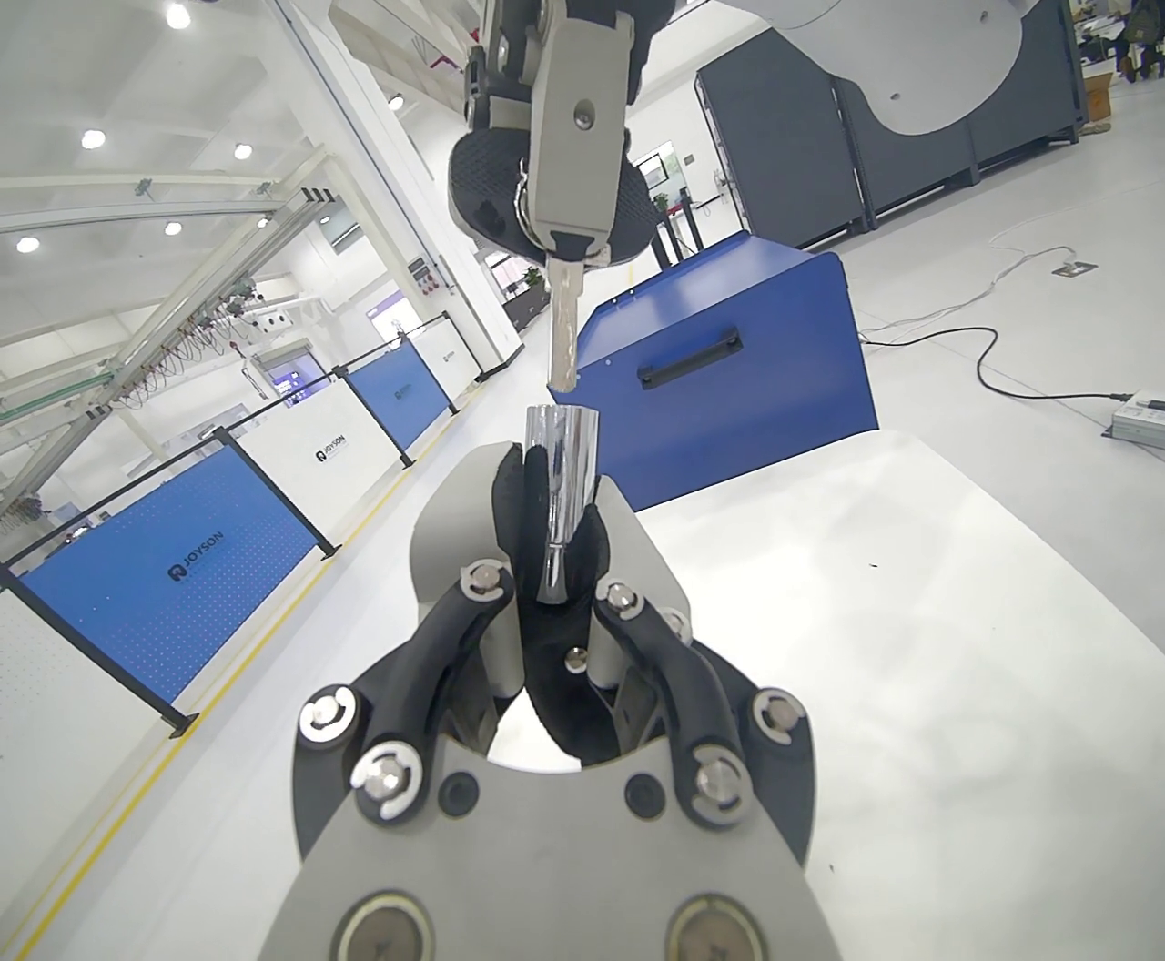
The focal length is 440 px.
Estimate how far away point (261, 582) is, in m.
2.86
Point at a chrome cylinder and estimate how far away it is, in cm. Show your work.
Position in the image: (568, 431)
Edges: (556, 603), (562, 406)
Apparent size = √((562 − 556)² + (603 − 406)²) = 197 px
Real size ≈ 4.8 cm
Depth = focal length × real size ÷ apparent size = 440 × 4.8 ÷ 197 = 10.7 cm
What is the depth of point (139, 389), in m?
4.49
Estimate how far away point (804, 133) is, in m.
3.05
